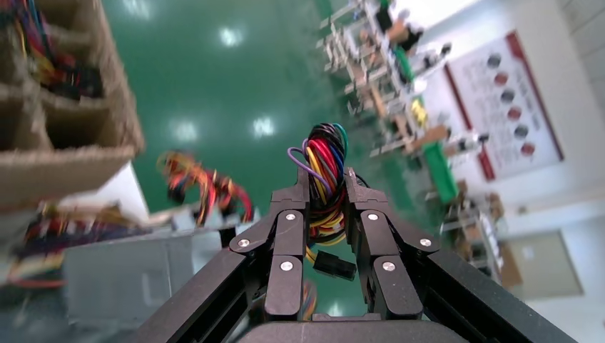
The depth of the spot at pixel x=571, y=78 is five hundred sixty-five centimetres.
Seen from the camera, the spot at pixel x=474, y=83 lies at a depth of six hundred nineteen centimetres.
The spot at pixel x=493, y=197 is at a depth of six hundred forty-two centimetres.
